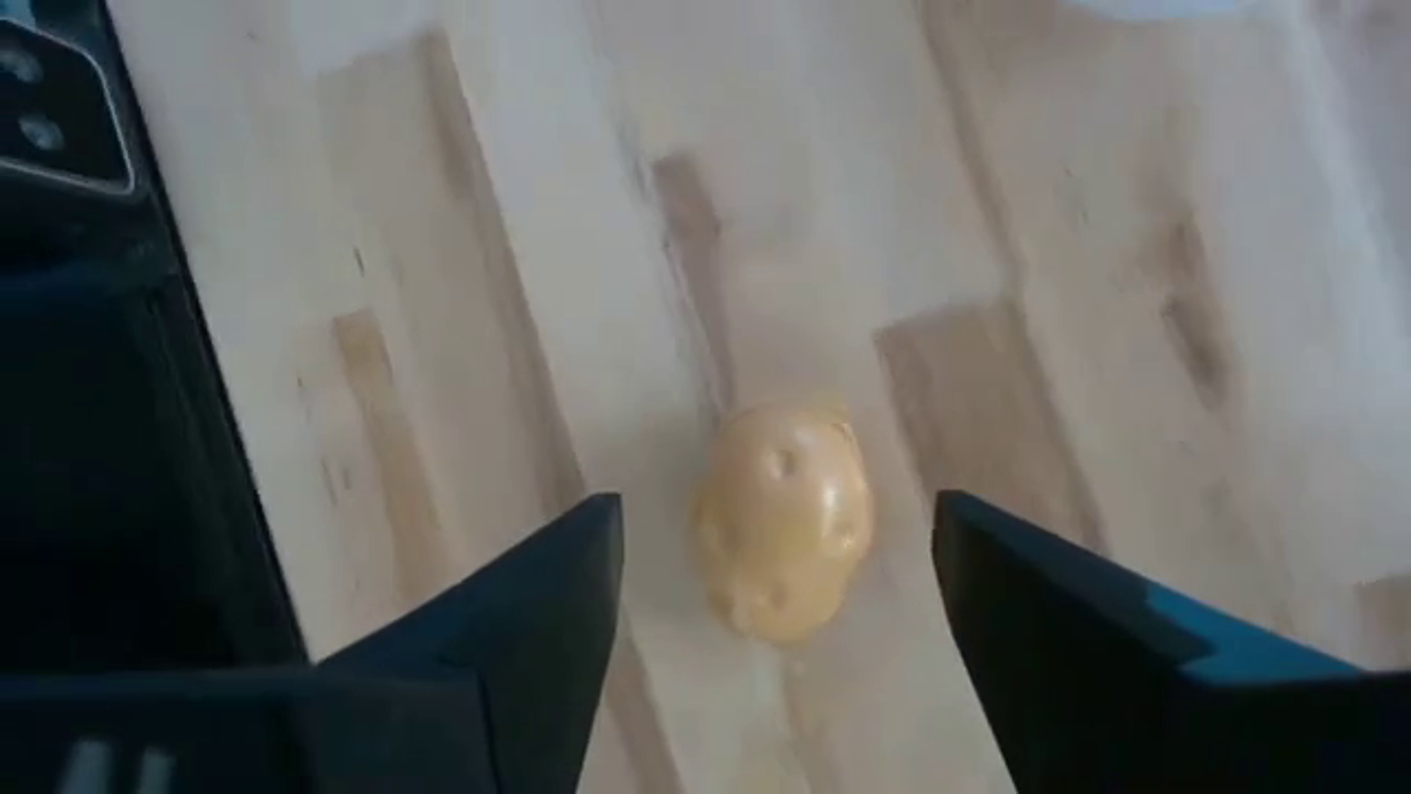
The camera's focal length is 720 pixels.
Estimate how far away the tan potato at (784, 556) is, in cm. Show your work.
Actual size ≈ 5.8 cm
Endpoints: (784, 406), (784, 645)
Apparent size = 645 - 406 = 239 px
Depth = focal length × actual size / apparent size = 720 × 5.8 / 239 = 17.5 cm
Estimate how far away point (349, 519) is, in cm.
20.1
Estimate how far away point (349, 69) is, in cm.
19.8
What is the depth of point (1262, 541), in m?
0.185
